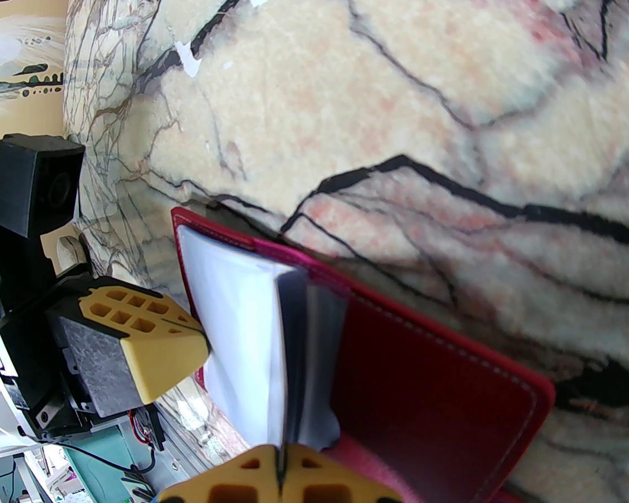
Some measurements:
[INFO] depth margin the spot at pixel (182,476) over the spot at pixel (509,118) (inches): 10.0
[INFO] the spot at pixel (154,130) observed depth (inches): 7.2
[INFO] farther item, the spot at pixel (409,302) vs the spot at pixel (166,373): spot at pixel (166,373)
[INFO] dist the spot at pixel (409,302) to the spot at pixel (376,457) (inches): 1.9
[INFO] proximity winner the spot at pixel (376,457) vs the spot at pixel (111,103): spot at pixel (376,457)
